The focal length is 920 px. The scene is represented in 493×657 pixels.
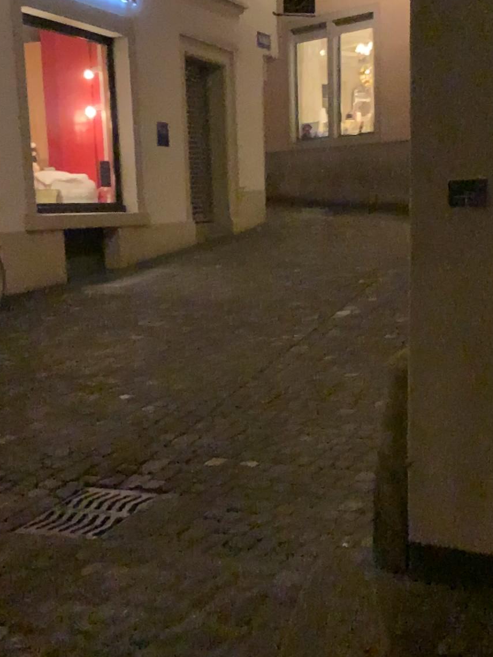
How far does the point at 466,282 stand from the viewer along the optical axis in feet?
8.48

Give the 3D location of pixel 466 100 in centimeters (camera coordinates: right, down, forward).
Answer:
(60, -62, 251)

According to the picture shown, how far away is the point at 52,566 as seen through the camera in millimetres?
3212

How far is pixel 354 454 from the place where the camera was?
13.7 ft

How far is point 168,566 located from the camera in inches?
123

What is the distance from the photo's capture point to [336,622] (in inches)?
102

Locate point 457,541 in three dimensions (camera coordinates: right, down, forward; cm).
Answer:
(63, 63, 270)

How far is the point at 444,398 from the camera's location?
2.66 metres

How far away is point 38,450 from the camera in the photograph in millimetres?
4513

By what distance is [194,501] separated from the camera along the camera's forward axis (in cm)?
374

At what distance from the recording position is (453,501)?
269 centimetres
